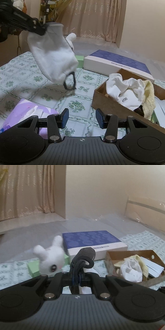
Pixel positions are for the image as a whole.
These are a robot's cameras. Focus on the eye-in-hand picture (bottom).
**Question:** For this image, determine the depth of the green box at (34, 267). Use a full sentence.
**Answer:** The green box at (34, 267) sits 359 mm from the camera.

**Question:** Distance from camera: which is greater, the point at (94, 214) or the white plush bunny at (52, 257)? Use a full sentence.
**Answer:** Of the point at (94, 214) and the white plush bunny at (52, 257), the camera is farther from the point at (94, 214).

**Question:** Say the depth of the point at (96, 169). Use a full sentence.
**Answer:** The distance between the lens and the point at (96, 169) is 1014 mm.

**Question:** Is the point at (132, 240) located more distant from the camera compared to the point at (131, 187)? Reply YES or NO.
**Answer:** NO.

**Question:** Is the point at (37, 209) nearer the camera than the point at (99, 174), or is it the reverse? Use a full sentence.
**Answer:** Comparing how far the point at (37, 209) and the point at (99, 174) are from the camera, the nearer is the point at (99, 174).

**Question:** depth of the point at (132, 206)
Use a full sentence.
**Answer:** The photo places the point at (132, 206) at a depth of 1506 mm.

